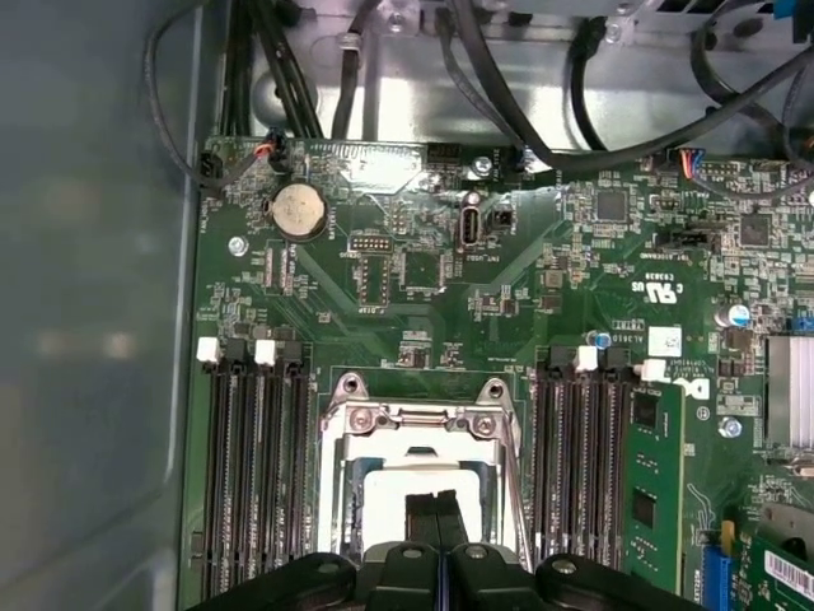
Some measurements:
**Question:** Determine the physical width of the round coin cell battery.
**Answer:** 21 mm

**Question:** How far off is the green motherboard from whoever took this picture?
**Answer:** 197 mm

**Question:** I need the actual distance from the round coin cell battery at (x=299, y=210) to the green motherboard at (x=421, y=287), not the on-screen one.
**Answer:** 55 mm

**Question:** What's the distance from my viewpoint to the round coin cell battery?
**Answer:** 192 mm

